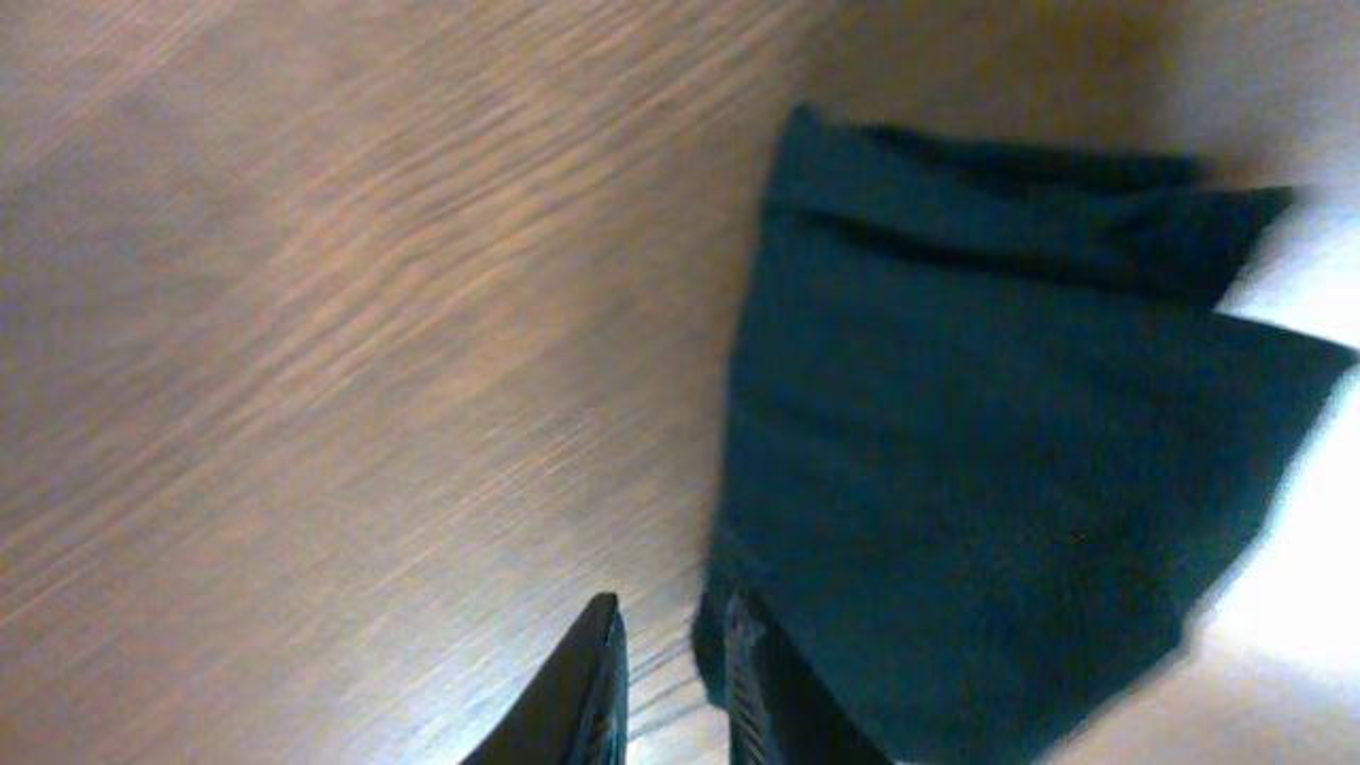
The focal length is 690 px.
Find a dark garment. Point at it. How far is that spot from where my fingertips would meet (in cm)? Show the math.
Where the fingertips would meet: at (676, 628), depth ≈ 9.5 cm
Dark garment: at (1016, 428), depth ≈ 21.6 cm
Forward = object depth - fingertip depth = 21.6 - 9.5 = 12.1 cm
Right of the fingertips ≈ 10.6 cm
Down from the fingertips ≈ -2.0 cm
Distance = sqrt(forward^2 + right^2 + down^2) = sqrt(12.1^2 + 10.6^2 + (-2.0)^2) = 16.2 cm
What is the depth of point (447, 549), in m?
0.235
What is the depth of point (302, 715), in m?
0.248
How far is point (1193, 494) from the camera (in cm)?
21.1
